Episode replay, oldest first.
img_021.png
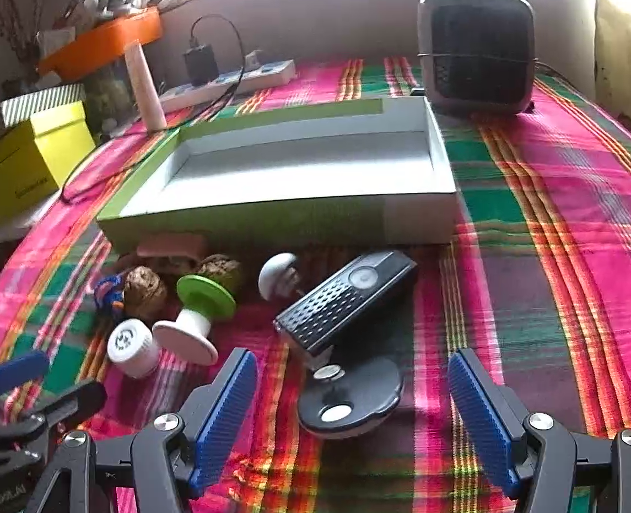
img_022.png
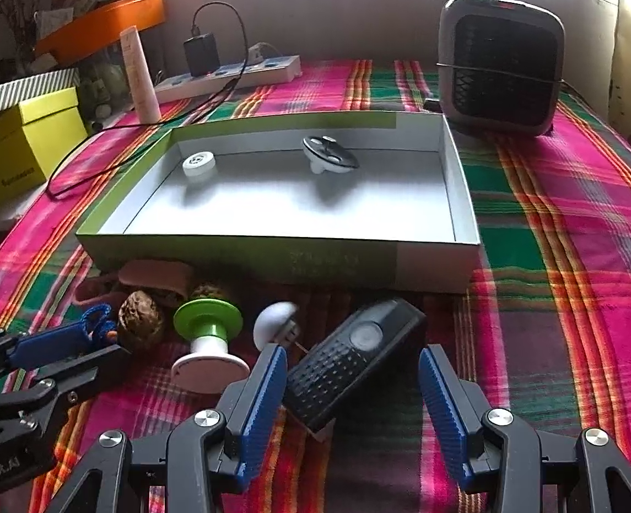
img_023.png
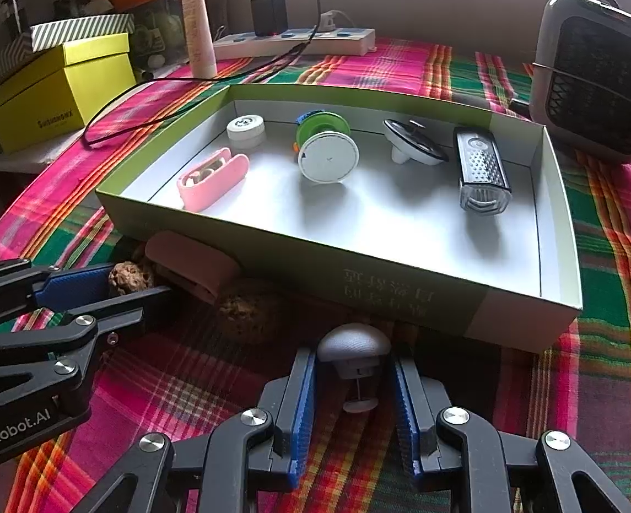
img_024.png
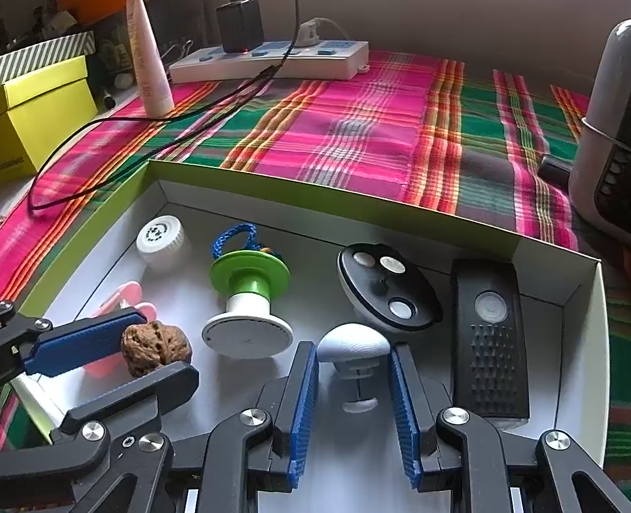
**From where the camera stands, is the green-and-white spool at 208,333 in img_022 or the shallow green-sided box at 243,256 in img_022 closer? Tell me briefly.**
The green-and-white spool, I think.

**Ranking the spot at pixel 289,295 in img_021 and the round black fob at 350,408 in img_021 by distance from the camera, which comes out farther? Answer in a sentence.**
I'd go with the spot at pixel 289,295 in img_021.

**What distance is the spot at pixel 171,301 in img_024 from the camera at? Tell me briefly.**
Roughly 15.6 centimeters.

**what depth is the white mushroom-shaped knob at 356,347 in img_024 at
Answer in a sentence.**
I'd say 10.8 centimeters.

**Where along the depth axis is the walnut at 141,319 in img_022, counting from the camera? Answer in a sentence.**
I'd say 15.1 centimeters.

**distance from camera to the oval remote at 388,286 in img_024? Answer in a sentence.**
The oval remote at 388,286 in img_024 sits about 12.3 centimeters away.

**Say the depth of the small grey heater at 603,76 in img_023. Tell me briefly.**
15.6 centimeters, roughly.

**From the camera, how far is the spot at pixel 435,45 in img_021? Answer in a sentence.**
It's 26.2 centimeters away.

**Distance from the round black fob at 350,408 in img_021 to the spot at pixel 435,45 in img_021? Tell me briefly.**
Straight line: 31.3 centimeters.

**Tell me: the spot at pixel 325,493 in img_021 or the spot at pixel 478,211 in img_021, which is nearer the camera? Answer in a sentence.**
The spot at pixel 325,493 in img_021 is in front.

